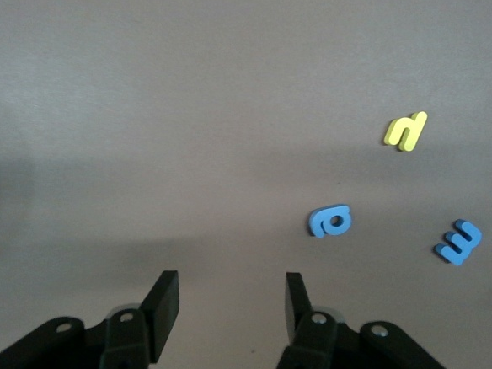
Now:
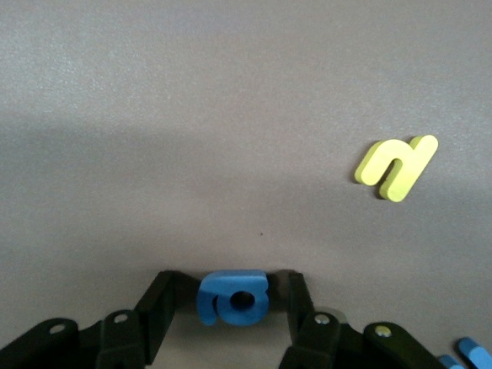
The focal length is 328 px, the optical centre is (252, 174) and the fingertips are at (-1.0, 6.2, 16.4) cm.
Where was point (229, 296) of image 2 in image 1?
[329, 219]
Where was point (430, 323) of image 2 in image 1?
[437, 215]
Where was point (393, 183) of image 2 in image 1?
[406, 141]
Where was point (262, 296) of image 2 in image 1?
[347, 216]
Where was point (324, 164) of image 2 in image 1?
[366, 138]
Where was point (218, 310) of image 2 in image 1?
[324, 228]
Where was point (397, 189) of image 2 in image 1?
[409, 144]
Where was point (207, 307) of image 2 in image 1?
[318, 227]
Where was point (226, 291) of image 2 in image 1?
[327, 217]
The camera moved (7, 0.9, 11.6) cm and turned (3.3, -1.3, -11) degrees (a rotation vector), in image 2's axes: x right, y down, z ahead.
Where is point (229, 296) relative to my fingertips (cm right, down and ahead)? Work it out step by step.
In image 1: (329, 219)
Lens distortion: small
Without the rotation = (329, 219) rotated by (-3.3, 1.3, 11) degrees = (326, 253)
Parallax in x = 326 - 229 = 97 px
Pixels from centre = 326 - 252 = 74 px
Depth = (focal length * move right - pixels from centre * move ahead) / parallax = (328 * 7 - 74 * 11.6) / 97 = (2296 - 858.4) / 97 = 1437.6 / 97 = 14.8 cm
Right of the camera = (x - centre x) * depth / focal length = (229 - 252) * 14.8 / 328 = -1.0 cm
Down from the camera = (y - centre y) * depth / focal length = (296 - 174) * 14.8 / 328 = 5.5 cm
From the fingertips = (right, down, depth) - fingertips = (-1.0, 5.5, 14.8) - (-1.0, 6.2, 16.4) = (0.0, -0.7, -1.6) cm
Would the fingertips close on that exact spot? yes
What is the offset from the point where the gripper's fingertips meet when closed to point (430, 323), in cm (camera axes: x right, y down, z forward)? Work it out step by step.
In image 1: (437, 215)
Lens distortion: small
Without the rotation = (437, 215) rotated by (-3.3, 1.3, 11) degrees = (436, 271)
Parallax in y = 271 - 323 = -52 px
Pixels from centre = 271 - 174 = 97 px
Depth = (focal length * move down - pixels from centre * move ahead) / parallax = (328 * 0.9 - 97 * 11.6) / (-52) = (295.2 - 1125.2) / (-52) = -830 / (-52) = 16.0 cm
Right of the camera: about 8.8 cm
Down from the camera: about 7.4 cm
From the fingertips = (right, down, depth) - fingertips = (8.8, 7.4, 16.0) - (-1.0, 6.2, 16.4) = (9.8, 1.2, -0.4) cm
Would the fingertips close on that exact spot? no
